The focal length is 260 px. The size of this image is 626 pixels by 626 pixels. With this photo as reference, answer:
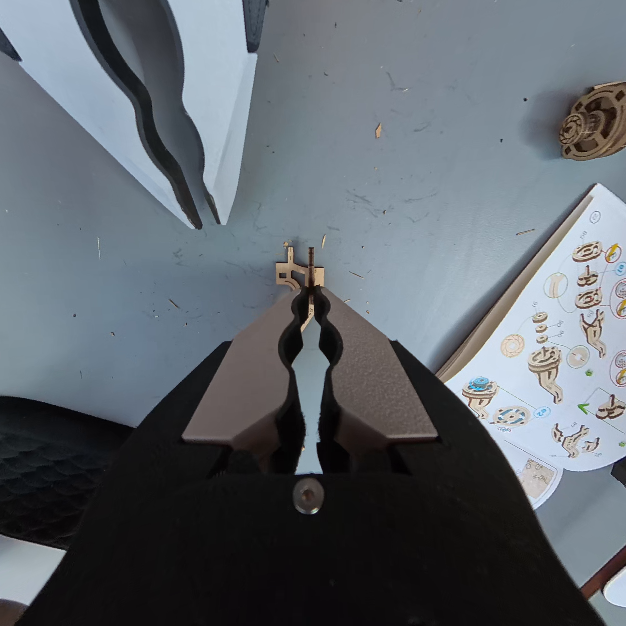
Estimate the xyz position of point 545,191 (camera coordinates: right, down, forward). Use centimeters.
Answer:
(12.9, -6.7, 14.6)

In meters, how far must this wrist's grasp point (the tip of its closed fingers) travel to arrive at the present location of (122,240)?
0.114

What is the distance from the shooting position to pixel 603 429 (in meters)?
0.175

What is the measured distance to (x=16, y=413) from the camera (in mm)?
178

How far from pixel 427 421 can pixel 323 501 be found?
34mm

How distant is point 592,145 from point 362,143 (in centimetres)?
11.0

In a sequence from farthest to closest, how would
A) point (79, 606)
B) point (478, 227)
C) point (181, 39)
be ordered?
point (478, 227) > point (181, 39) > point (79, 606)

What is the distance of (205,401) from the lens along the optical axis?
2.88 inches

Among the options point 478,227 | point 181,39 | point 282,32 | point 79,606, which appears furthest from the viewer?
point 478,227

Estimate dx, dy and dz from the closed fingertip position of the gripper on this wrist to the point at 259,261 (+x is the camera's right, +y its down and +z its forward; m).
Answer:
(-0.031, -0.018, 0.005)

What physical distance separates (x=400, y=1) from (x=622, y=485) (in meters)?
0.367

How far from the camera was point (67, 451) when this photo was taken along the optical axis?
0.179 m

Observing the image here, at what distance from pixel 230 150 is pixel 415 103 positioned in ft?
0.330

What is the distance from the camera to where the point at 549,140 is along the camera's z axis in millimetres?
138

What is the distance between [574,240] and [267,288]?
178 millimetres

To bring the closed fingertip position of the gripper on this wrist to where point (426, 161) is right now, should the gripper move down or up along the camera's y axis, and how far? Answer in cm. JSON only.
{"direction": "up", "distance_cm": 6.8}

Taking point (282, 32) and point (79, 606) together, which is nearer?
point (79, 606)

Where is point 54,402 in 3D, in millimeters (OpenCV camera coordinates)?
(-186, 65, 190)

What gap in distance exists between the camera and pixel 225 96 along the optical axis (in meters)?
0.084

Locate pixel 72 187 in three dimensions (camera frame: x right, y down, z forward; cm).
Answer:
(-13.2, -6.9, 14.5)

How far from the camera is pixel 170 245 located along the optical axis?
15.5 cm

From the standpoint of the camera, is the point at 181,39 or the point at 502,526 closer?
the point at 502,526

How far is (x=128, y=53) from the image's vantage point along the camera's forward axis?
0.126 m

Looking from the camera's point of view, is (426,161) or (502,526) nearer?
(502,526)

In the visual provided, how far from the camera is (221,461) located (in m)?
0.060

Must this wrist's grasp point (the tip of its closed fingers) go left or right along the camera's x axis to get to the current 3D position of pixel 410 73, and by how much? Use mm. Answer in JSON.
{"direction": "right", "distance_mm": 50}

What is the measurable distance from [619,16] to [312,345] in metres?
0.220
